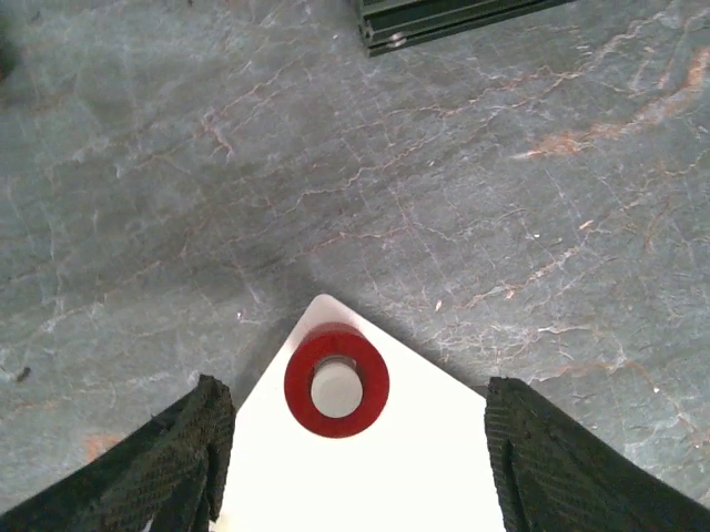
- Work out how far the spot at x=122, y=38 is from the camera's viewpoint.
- Around 186 millimetres.
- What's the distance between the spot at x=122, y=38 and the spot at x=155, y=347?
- 136 millimetres or so.
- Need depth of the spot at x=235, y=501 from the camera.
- That's 169 millimetres.
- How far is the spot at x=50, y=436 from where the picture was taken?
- Somewhere near 179 millimetres.
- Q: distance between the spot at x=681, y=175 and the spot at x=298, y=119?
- approx 178 millimetres
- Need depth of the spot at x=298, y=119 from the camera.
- Roughly 191 millimetres from the viewpoint.
